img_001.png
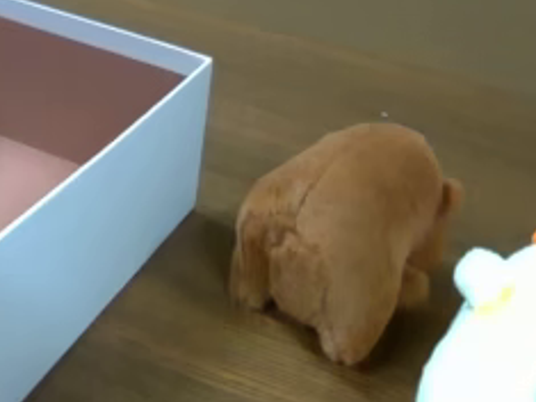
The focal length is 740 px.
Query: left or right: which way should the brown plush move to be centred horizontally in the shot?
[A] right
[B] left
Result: [B]
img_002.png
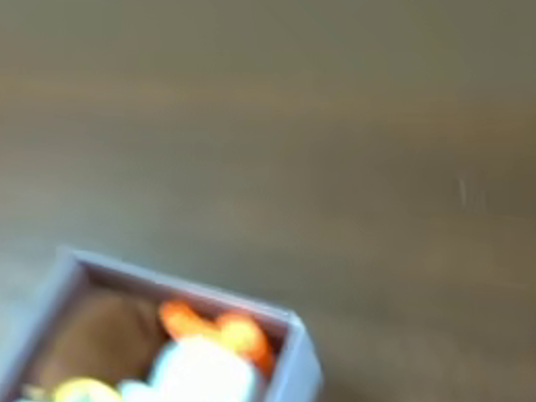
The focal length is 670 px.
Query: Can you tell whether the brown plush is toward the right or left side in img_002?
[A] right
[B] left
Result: [B]
